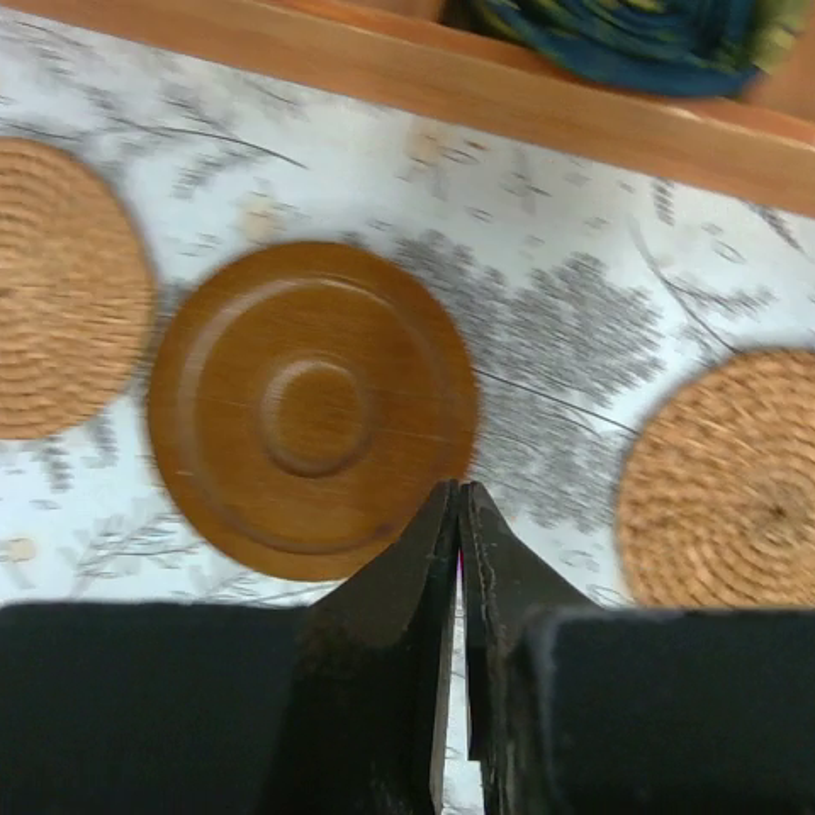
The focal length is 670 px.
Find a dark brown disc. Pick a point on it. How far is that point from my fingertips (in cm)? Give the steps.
Where the fingertips would meet: at (459, 498), depth ≈ 14.9 cm
Dark brown disc: at (311, 398), depth ≈ 21.6 cm
Forward = object depth - fingertip depth = 21.6 - 14.9 = 6.7 cm
Right of the fingertips ≈ -4.8 cm
Down from the fingertips ≈ -2.4 cm
Straight-line distance = √(forward² + right² + down²) = √(6.7² + (-4.8)² + (-2.4)²) = 8.6 cm
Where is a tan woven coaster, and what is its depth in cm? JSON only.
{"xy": [783, 484], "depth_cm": 21.3}
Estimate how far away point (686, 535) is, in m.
0.21
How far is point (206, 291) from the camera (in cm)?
21.1
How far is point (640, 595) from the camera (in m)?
0.22
